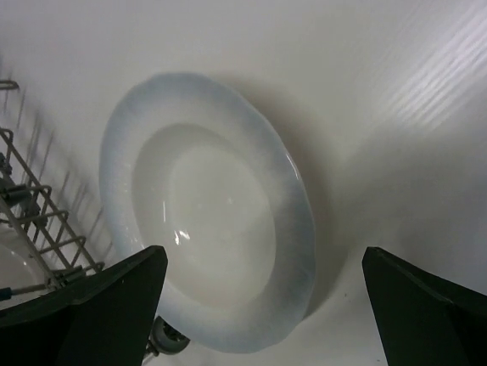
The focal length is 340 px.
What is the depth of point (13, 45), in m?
0.329
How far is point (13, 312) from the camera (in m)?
0.078
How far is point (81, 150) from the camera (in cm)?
31.4
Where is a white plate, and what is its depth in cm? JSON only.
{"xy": [199, 178], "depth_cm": 23.6}
